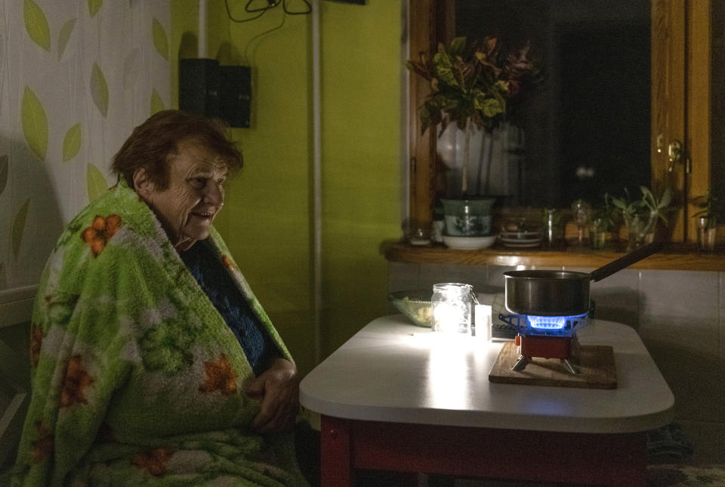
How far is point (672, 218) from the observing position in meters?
2.67

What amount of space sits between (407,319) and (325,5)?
3.93ft

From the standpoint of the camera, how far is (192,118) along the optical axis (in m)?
1.88

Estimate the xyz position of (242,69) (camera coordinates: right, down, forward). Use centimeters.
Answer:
(-41, -60, 280)

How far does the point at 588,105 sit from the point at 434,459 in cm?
171

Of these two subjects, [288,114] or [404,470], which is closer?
[404,470]

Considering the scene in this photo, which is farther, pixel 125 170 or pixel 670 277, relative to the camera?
pixel 670 277

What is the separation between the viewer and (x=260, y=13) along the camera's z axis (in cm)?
288

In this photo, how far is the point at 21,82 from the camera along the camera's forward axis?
188cm

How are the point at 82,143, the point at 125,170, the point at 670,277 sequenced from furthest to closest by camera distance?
the point at 670,277 > the point at 82,143 > the point at 125,170

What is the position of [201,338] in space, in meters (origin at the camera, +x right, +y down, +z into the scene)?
(-0.34, 0.20, 1.71)

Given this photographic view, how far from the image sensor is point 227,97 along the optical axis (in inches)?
109

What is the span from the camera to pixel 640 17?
2727mm

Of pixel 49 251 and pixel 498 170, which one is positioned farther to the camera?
pixel 498 170

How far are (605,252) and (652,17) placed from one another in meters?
0.82

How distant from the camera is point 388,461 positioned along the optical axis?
4.89ft

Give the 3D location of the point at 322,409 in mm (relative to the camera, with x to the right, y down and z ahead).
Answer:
(-73, 305, 1486)

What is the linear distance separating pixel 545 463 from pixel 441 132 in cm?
162

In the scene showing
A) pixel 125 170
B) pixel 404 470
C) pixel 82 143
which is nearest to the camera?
pixel 404 470

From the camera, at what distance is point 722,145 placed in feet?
8.69

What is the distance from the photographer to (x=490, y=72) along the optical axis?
8.82 ft

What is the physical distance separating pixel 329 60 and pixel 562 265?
1074 mm

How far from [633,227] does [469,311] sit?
82 cm
